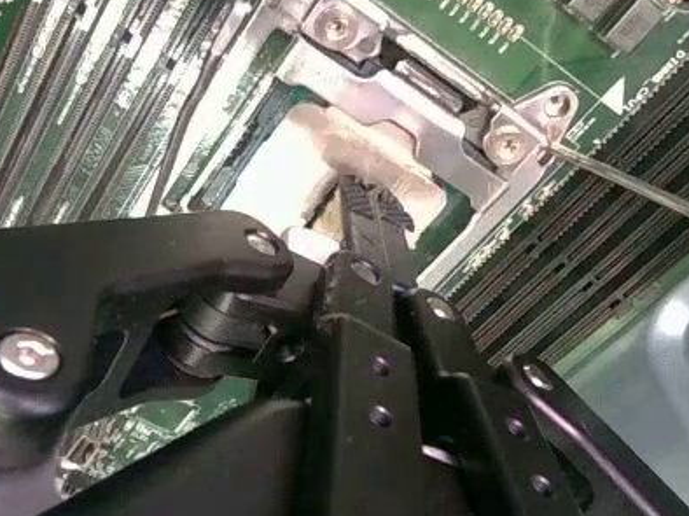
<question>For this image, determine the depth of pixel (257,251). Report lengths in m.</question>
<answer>Around 0.110 m.</answer>
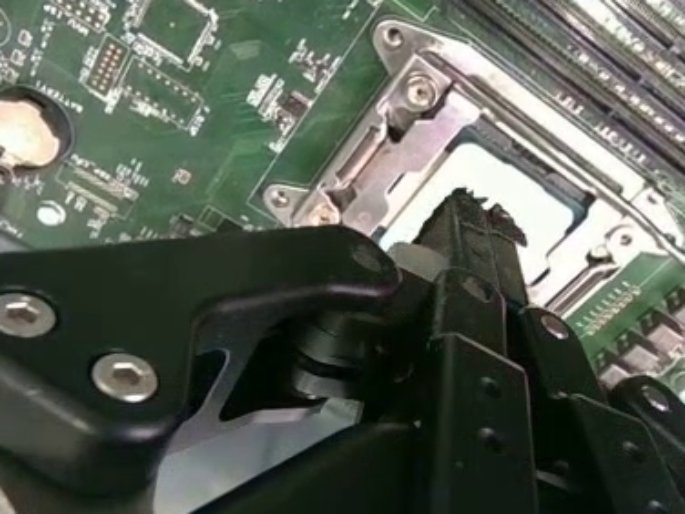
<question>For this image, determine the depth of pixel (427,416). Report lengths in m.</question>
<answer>Around 0.086 m.</answer>
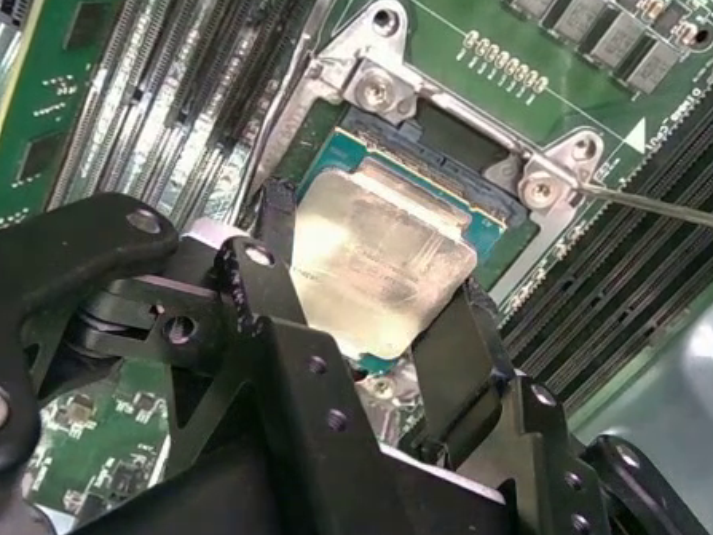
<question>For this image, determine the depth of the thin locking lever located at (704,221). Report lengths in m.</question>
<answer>Around 0.161 m.</answer>
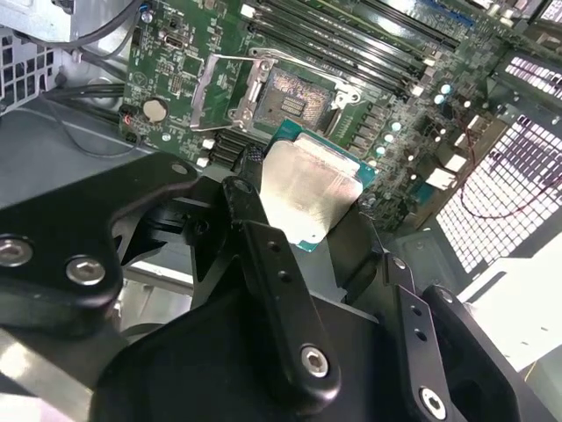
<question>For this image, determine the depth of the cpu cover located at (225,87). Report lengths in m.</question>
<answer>Around 0.302 m.</answer>
